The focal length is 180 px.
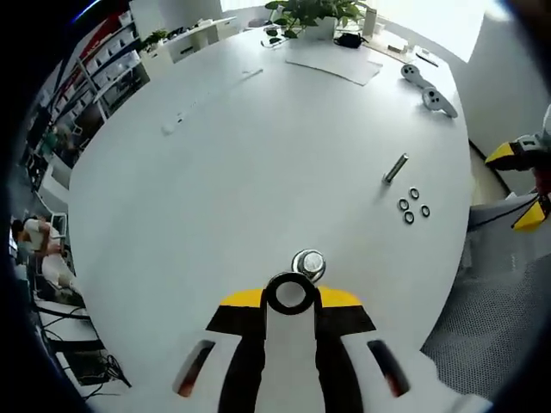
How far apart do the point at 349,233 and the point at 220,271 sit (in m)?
0.17

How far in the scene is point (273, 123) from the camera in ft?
0.95

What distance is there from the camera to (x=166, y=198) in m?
0.24

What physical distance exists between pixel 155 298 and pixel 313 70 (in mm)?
587

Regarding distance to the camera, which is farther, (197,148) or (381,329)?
(197,148)

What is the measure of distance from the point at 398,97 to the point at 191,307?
59.0 cm

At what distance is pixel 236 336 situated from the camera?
5.9 cm

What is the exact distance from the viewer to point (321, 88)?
0.34 metres

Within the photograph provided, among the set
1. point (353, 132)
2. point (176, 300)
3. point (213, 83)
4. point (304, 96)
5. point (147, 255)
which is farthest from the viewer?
point (213, 83)

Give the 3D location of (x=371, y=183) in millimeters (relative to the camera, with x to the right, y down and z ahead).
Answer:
(119, -36, 238)

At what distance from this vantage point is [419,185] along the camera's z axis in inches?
9.26

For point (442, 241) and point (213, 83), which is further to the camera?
point (213, 83)

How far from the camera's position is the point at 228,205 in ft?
0.77

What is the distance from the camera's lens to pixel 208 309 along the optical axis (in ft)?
0.60

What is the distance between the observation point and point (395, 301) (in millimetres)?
177

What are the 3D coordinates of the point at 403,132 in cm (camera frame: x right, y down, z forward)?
(22.6, -15.1, 28.0)

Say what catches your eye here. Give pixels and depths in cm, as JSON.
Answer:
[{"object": "washer", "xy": [288, 293], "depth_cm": 19.1}, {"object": "shiny disc", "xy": [308, 263], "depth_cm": 13.9}]

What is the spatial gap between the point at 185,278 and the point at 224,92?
39.6cm
